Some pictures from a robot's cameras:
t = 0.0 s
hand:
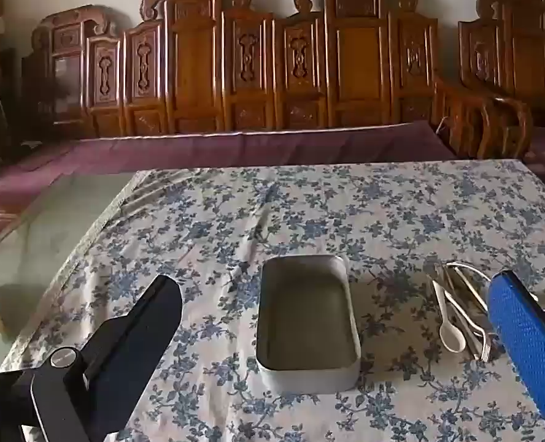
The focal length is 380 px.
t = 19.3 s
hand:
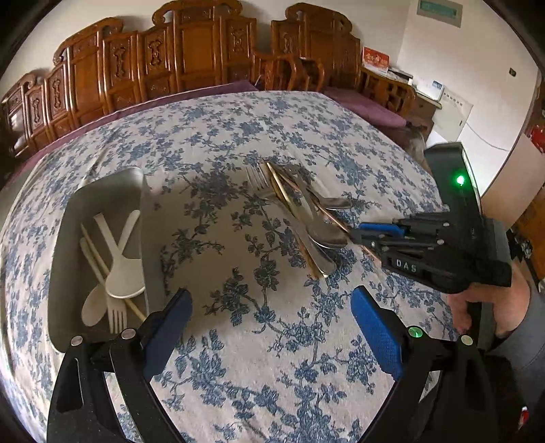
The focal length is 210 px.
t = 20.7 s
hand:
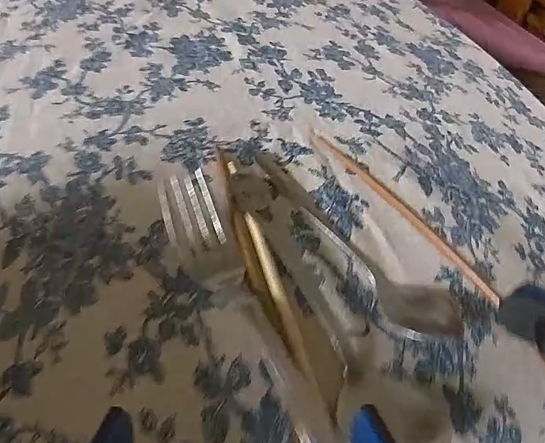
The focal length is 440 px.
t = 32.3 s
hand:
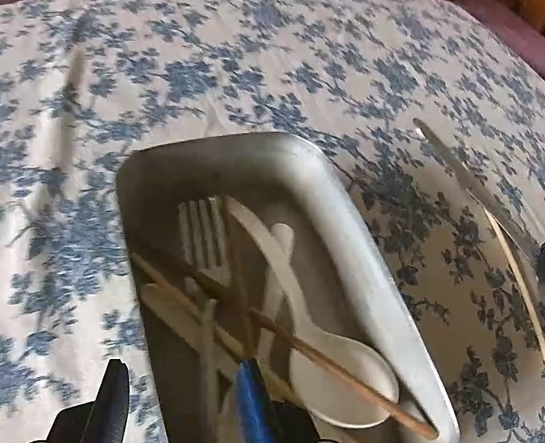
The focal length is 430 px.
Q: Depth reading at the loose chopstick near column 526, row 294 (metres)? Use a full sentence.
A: The depth of the loose chopstick near column 526, row 294 is 0.283 m.
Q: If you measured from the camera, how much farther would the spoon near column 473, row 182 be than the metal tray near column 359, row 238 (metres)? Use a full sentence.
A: The front-to-back separation from the metal tray near column 359, row 238 back to the spoon near column 473, row 182 is 0.131 m.
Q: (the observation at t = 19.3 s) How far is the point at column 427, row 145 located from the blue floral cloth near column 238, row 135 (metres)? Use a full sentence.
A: Measured point to point, the point at column 427, row 145 and the blue floral cloth near column 238, row 135 are 1.798 m apart.
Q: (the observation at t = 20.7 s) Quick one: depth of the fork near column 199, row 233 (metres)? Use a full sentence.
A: The camera sees the fork near column 199, row 233 at a depth of 0.201 m.
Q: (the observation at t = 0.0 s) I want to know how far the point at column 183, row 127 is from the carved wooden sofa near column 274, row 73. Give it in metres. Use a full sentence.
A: The actual distance between the point at column 183, row 127 and the carved wooden sofa near column 274, row 73 is close to 0.467 m.
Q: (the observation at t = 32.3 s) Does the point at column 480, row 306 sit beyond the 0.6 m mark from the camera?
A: No.
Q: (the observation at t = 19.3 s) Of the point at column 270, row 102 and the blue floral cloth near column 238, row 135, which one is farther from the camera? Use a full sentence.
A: Between the blue floral cloth near column 238, row 135 and the point at column 270, row 102, the more distant from the lens is the point at column 270, row 102.
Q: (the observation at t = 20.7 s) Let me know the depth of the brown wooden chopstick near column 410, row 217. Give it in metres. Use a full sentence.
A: The range from the camera to the brown wooden chopstick near column 410, row 217 is 0.232 m.
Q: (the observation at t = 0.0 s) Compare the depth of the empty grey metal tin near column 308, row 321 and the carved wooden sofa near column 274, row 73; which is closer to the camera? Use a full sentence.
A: Of the empty grey metal tin near column 308, row 321 and the carved wooden sofa near column 274, row 73, the lower depth value goes to the empty grey metal tin.
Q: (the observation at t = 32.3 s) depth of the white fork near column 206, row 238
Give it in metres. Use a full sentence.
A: The estimated depth of the white fork near column 206, row 238 from the camera is 0.251 m.
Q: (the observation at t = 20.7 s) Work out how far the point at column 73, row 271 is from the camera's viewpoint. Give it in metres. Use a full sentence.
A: The range from the camera to the point at column 73, row 271 is 0.176 m.
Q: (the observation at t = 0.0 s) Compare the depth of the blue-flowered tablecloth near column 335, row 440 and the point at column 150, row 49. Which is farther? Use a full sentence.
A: Between the blue-flowered tablecloth near column 335, row 440 and the point at column 150, row 49, the object deeper in the scene is the point at column 150, row 49.
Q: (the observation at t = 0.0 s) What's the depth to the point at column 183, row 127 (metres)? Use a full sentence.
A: The picture puts the point at column 183, row 127 at a depth of 1.603 m.
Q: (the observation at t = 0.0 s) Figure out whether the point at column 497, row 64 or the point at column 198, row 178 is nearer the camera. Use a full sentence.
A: Of the two, the point at column 198, row 178 and the point at column 497, row 64, the one nearest the camera is the point at column 198, row 178.
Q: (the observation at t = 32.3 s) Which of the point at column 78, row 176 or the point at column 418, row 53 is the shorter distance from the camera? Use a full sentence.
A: Looking at the point at column 78, row 176 and the point at column 418, row 53, the camera sits closer to the point at column 78, row 176.
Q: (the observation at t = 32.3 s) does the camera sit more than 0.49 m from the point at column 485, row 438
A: No.
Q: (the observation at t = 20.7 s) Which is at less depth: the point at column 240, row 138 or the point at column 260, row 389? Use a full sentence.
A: In the comparison between the point at column 240, row 138 and the point at column 260, row 389, the closer to the camera is the point at column 260, row 389.
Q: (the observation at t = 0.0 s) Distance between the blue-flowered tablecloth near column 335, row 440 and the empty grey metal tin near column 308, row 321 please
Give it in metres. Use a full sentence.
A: The distance from the blue-flowered tablecloth near column 335, row 440 to the empty grey metal tin near column 308, row 321 is 0.189 m.
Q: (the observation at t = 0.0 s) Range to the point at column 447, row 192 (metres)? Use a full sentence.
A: The depth of the point at column 447, row 192 is 0.780 m.
